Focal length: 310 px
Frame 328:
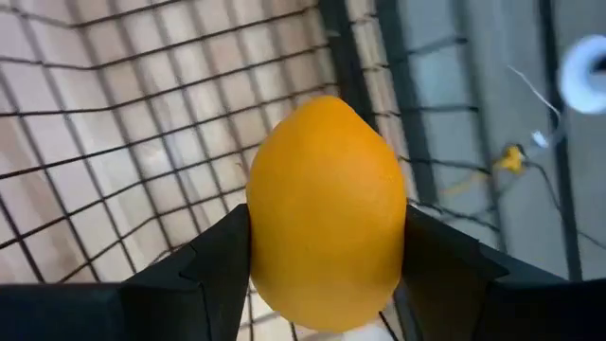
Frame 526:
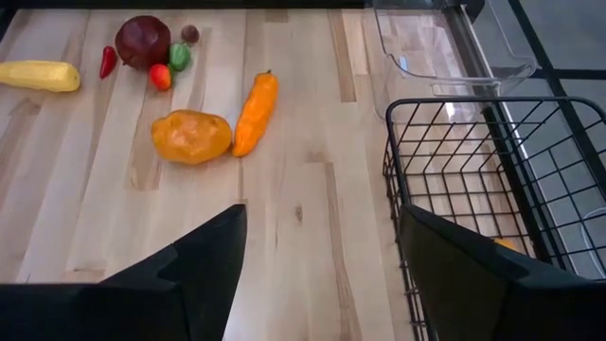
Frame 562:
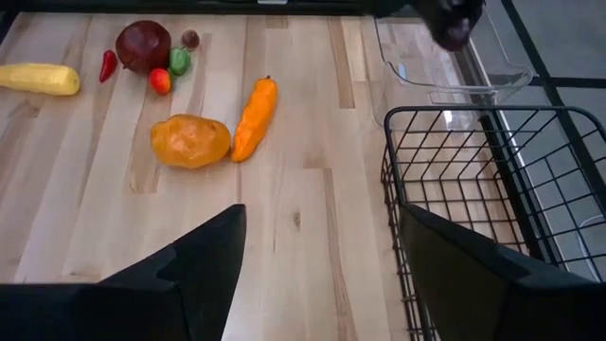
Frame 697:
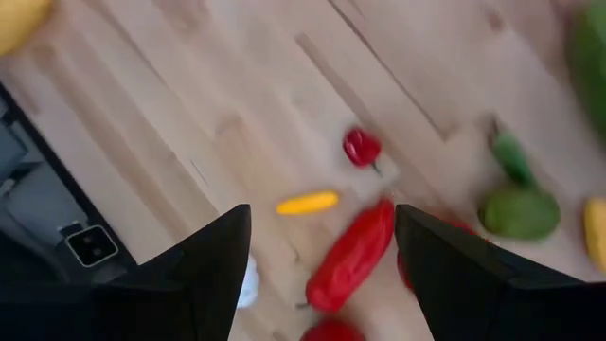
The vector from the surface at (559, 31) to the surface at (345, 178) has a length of 19.6 cm.
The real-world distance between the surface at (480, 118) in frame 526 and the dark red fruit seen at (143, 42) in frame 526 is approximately 48.6 cm.
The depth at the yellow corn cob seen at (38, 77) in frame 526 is 40.3 cm.
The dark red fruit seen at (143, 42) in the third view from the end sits 41.3 cm from the camera.
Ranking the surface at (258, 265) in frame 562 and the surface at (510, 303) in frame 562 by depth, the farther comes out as the surface at (258, 265) in frame 562.
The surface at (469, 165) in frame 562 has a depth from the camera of 41.6 cm.
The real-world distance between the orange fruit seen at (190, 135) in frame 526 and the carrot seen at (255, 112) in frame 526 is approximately 8.8 cm.
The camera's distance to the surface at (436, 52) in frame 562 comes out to 51.5 cm.
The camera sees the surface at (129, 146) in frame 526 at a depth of 40.0 cm.
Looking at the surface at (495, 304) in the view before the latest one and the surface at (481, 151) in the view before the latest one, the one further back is the surface at (481, 151) in the view before the latest one.
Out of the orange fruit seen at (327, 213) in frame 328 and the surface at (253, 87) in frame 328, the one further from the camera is the surface at (253, 87) in frame 328.
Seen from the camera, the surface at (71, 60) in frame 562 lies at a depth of 46.5 cm.
